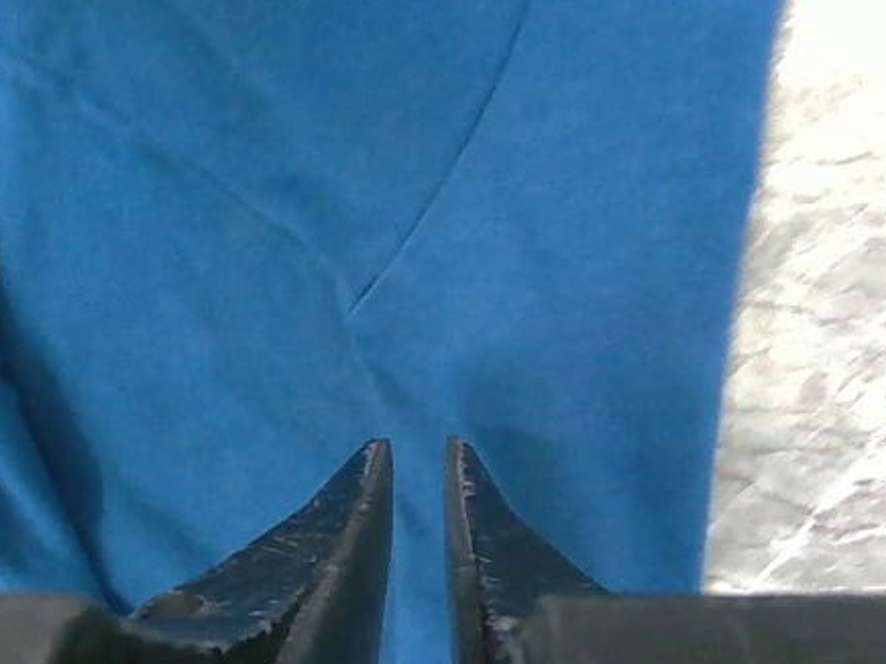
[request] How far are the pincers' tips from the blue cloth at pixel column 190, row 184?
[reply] 0.095 m
